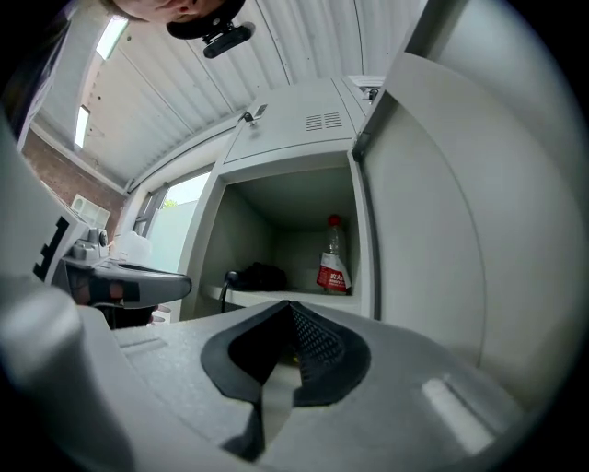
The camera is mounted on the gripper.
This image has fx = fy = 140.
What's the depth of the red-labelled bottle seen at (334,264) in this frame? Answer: 33.8 cm
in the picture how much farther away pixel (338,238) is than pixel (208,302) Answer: 18.4 cm
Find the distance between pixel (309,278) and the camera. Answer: 51.9 cm
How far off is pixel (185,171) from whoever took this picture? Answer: 174.6 cm
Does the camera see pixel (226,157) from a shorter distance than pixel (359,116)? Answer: no
